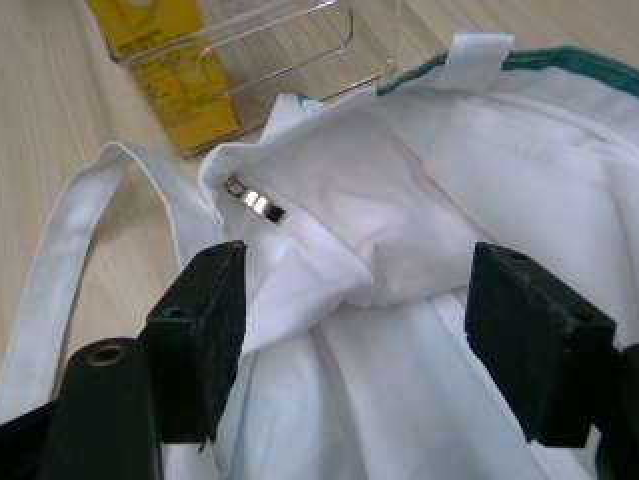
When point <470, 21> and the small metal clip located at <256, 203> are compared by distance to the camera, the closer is the small metal clip located at <256, 203>.
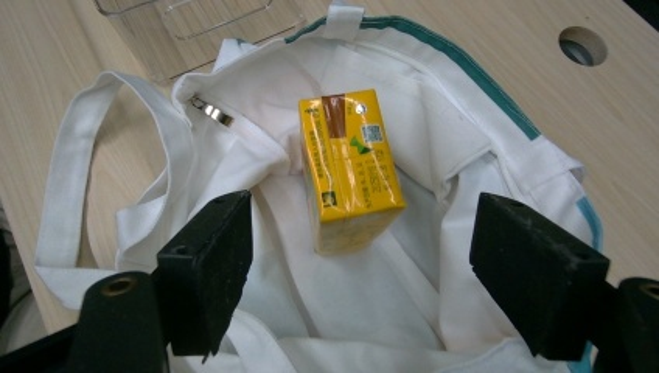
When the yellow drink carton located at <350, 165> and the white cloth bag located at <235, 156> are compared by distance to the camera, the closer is the yellow drink carton.
